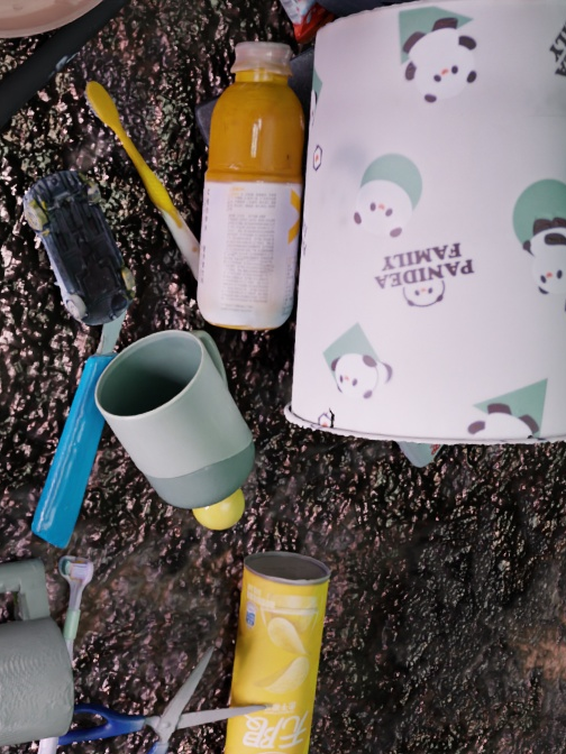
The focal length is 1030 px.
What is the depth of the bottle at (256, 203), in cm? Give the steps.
Endpoints: (264, 41), (242, 329)
Actual span ~ 19.8 cm
Span in pixels = sqrt((264 - 242)**2 + (329 - 41)**2) = 289 px
Distance from the camera = focal length * actual span / span in pixels = 1030 * 19.8 / 289 = 70.6 cm
